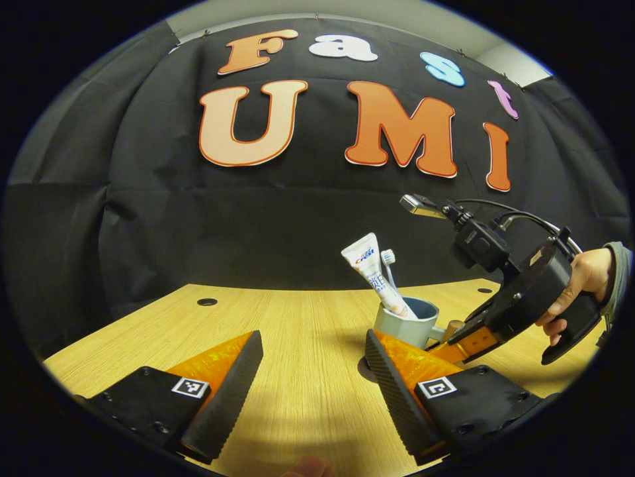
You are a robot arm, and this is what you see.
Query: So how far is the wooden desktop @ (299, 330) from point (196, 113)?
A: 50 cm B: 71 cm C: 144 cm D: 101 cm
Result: B
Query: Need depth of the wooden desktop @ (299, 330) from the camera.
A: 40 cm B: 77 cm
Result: A
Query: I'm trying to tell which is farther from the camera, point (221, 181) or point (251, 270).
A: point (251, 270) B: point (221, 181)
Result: A
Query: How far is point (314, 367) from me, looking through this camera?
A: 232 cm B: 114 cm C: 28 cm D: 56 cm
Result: C
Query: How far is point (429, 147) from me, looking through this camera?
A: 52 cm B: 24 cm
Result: A
